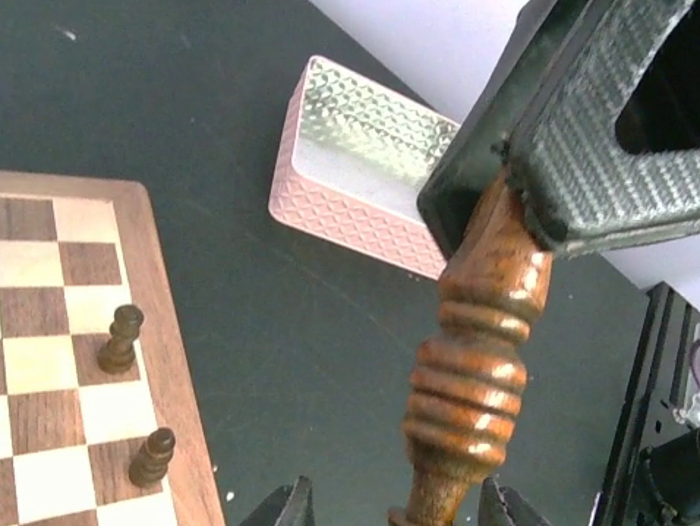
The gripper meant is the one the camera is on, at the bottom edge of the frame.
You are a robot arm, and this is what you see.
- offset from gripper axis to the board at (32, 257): Left: 20.0cm, down: 3.2cm.
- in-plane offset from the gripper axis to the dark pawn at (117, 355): Left: 14.2cm, down: 6.9cm.
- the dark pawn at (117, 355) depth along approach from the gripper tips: 17.6cm.
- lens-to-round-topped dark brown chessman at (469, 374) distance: 7.8cm.
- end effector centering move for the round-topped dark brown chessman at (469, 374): Right: 0.9cm, up: 3.1cm.
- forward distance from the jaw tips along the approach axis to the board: 21.8cm.
